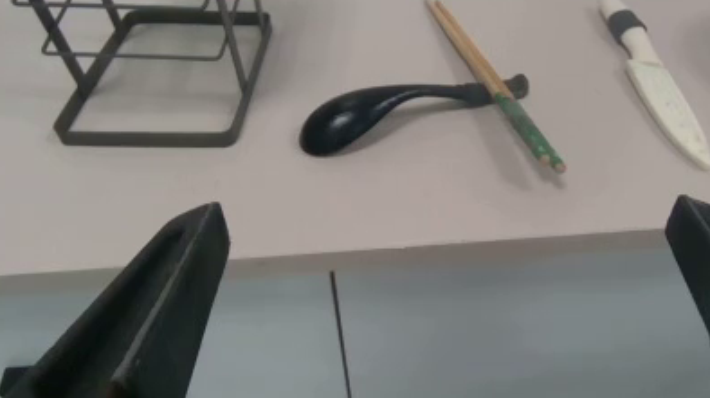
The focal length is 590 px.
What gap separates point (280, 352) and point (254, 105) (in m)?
0.181

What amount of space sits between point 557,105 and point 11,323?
0.395 meters

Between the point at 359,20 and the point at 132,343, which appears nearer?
the point at 132,343

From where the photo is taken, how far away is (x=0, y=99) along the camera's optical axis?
0.447m

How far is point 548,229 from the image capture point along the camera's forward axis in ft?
1.103

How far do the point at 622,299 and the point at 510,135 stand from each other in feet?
0.486

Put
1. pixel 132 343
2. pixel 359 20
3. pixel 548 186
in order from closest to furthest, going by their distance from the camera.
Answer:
pixel 132 343, pixel 548 186, pixel 359 20

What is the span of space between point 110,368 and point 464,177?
305mm

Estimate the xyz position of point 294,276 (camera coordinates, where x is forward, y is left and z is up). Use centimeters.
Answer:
(36.9, 3.7, -4.9)

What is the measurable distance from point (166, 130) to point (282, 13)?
17.2 cm

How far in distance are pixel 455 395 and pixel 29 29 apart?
0.476 meters

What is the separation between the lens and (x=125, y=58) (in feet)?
1.561

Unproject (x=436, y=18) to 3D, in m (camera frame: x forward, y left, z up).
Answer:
(0.508, -0.071, 0.152)

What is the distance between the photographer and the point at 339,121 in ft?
1.245

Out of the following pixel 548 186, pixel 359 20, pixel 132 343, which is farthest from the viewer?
pixel 359 20

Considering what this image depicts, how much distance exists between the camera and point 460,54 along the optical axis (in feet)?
1.544

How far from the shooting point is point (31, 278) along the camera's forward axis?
336 mm

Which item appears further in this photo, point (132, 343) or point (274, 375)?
point (274, 375)

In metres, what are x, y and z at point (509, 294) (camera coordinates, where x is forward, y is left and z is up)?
(0.396, -0.107, -0.066)

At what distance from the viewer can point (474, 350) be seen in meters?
0.456

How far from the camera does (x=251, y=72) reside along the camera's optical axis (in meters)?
0.440

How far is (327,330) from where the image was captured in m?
0.419
